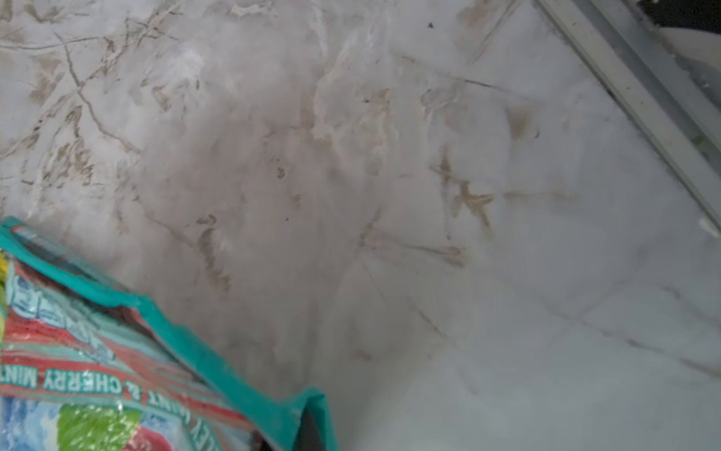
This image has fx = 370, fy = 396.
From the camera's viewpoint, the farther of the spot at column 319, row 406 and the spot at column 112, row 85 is the spot at column 112, row 85.
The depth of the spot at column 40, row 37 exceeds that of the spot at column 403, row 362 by 4.1 centimetres.
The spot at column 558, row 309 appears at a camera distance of 14.5 centimetres.
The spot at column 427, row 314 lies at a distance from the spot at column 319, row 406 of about 5.0 centimetres.
